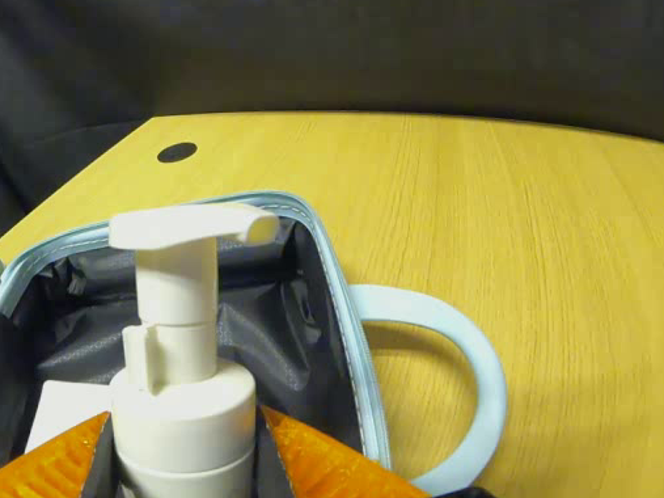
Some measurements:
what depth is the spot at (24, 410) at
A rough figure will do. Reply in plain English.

Seen from the camera, the spot at (24, 410) lies at a depth of 21 cm.

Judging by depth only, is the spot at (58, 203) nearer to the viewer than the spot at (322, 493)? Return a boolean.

False

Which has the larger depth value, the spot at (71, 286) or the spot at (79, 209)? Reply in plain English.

In terms of distance to the camera, between the spot at (71, 286) and the spot at (79, 209) the larger belongs to the spot at (79, 209).

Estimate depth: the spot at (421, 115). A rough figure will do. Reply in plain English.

Along the camera's viewing axis, the spot at (421, 115) is 57 cm out.

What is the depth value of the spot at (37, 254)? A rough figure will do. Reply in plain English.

The spot at (37, 254) has a depth from the camera of 27 cm.

